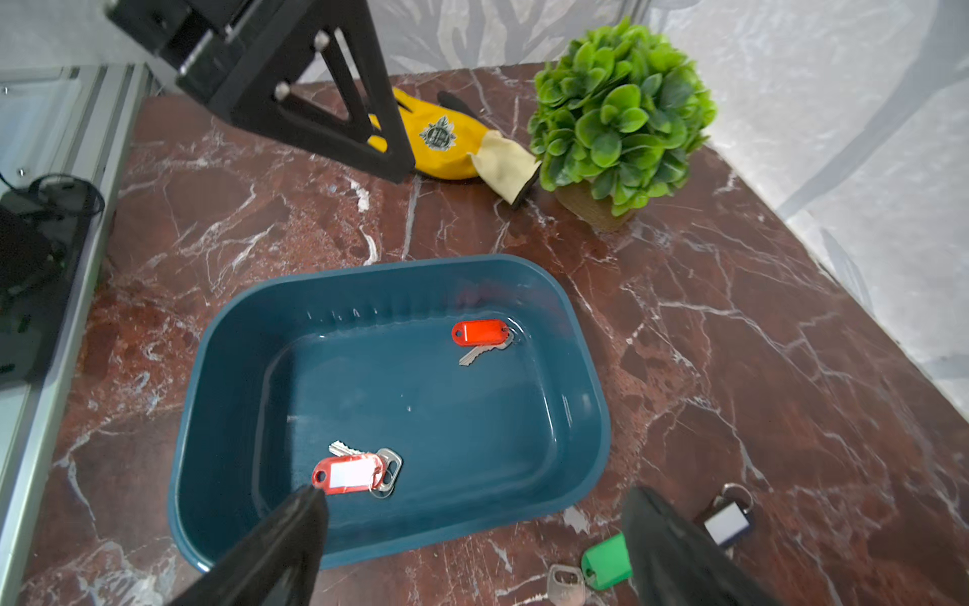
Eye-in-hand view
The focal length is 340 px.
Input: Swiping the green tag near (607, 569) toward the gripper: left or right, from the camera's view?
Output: left
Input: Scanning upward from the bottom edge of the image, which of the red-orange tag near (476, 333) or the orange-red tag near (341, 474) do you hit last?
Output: the red-orange tag
